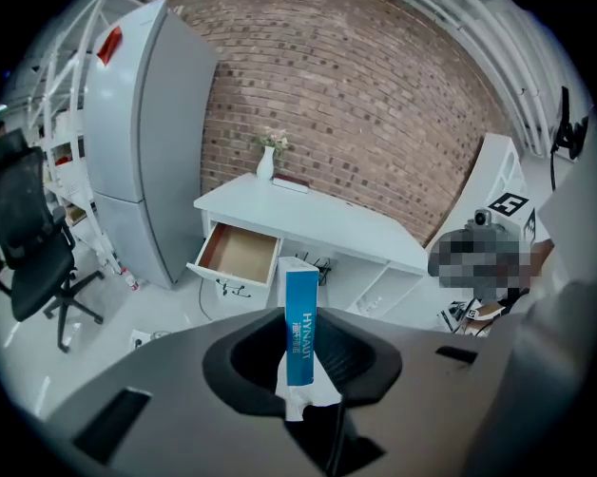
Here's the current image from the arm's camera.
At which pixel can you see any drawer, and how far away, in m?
<237, 256>, 0.67 meters
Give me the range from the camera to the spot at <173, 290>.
That's 0.87 meters.
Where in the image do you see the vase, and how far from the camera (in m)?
<265, 162>, 0.85 meters
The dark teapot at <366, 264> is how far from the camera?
I can't tell, because I don't see any dark teapot.
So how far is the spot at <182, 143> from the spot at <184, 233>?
I get 0.64 meters.
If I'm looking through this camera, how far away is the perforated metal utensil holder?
I can't see the perforated metal utensil holder here.
